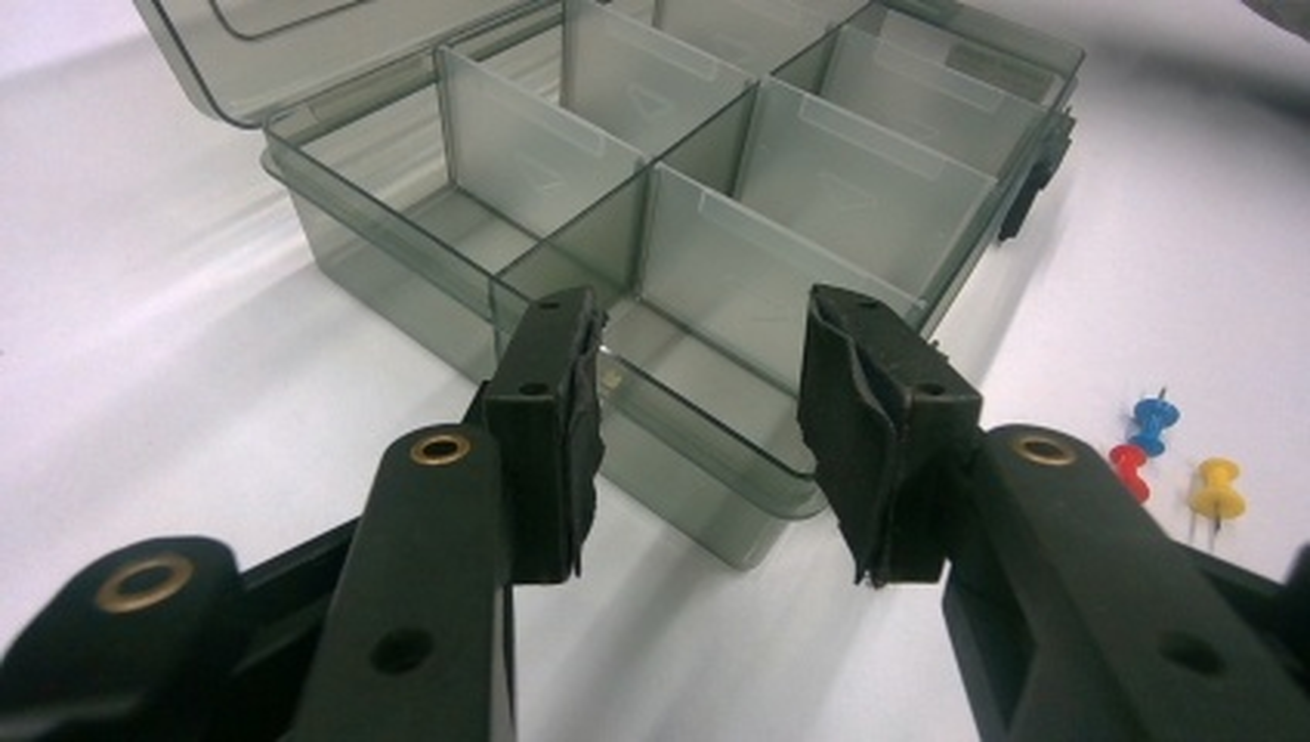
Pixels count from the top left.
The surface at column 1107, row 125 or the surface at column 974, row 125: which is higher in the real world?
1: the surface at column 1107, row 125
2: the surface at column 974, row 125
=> 2
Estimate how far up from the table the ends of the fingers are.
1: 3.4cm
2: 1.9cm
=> 1
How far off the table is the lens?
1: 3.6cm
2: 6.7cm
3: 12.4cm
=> 3
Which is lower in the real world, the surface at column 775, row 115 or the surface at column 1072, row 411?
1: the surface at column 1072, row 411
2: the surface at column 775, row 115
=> 1
